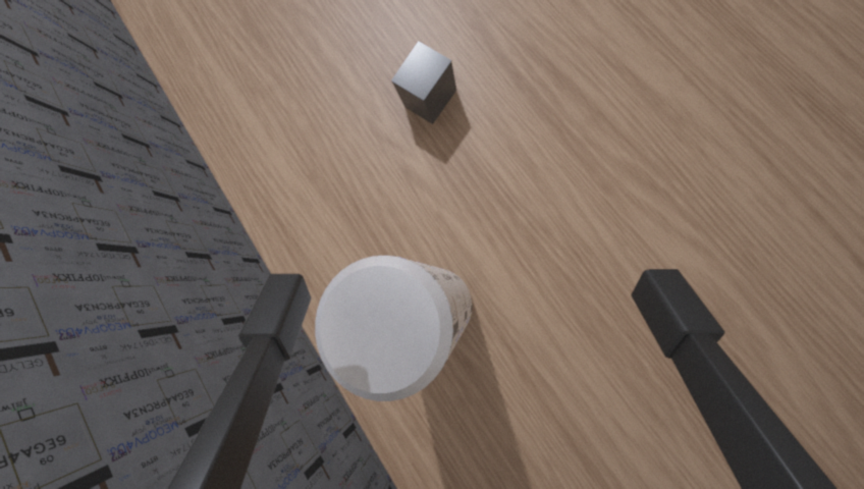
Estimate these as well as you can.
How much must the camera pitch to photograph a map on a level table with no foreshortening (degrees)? About 12°.
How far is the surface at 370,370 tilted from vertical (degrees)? About 90°.
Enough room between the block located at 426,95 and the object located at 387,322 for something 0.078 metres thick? Yes.
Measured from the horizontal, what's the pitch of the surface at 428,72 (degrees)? About 0°.
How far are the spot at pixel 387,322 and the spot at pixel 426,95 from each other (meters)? About 0.171 metres.
